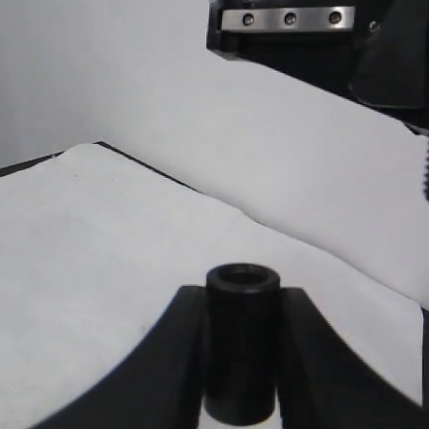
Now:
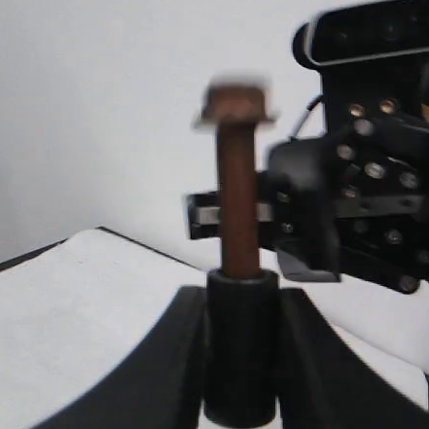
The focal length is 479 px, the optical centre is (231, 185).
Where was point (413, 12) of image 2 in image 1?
moved
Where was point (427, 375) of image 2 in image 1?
[424, 309]
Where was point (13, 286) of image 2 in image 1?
[3, 195]
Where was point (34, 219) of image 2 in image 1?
[29, 129]
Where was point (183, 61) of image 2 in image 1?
out of view
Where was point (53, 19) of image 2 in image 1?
out of view
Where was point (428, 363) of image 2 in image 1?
[427, 297]
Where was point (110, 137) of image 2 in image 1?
[110, 43]
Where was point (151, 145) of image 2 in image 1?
[154, 55]
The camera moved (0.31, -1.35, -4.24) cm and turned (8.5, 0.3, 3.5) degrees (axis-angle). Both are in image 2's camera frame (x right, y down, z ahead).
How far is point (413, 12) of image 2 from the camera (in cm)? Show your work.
In image 1: it moved, so can't triangulate
Depth by eye ~ 20.8 cm
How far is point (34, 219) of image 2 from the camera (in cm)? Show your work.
In image 1: (29, 129)
Lens distortion: small
With the camera's turn undone = (29, 129) rotated by (-8.5, -0.3, -3.5) degrees = (26, 213)
Parallax in x = 26 - 34 = -8 px, too small to triangulate
Depth by eye ~ 95.4 cm
